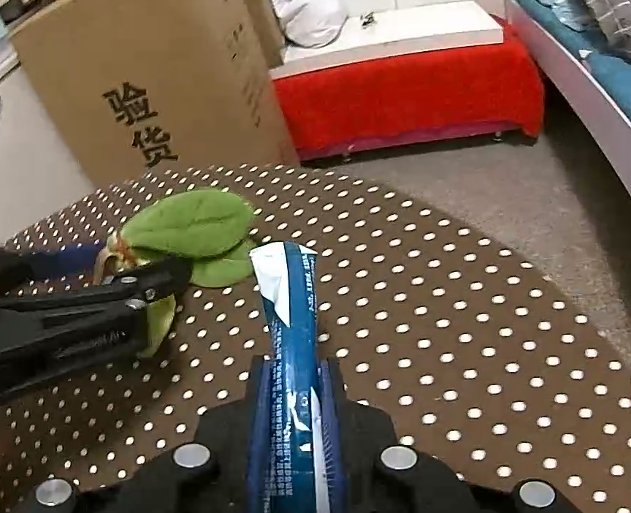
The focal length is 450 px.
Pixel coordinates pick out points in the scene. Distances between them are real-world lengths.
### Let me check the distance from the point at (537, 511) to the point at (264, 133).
Roughly 105.1 cm.

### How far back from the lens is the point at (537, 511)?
6.4 cm or so.

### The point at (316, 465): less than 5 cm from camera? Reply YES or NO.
NO

